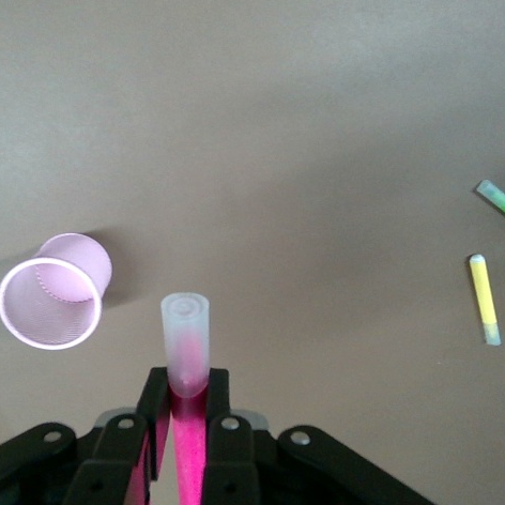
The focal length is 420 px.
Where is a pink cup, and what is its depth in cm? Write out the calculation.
Pixel: (86, 264)
Endpoints: (11, 332), (108, 257)
Span in pixels = sqrt((108 - 11)**2 + (332 - 257)**2) = 123 px
Actual span ~ 12.0 cm
Depth = focal length * actual span / span in pixels = 420 * 12.0 / 123 = 41.0 cm
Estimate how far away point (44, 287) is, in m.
0.459
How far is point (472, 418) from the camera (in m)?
0.583
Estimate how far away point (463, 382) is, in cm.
56.4
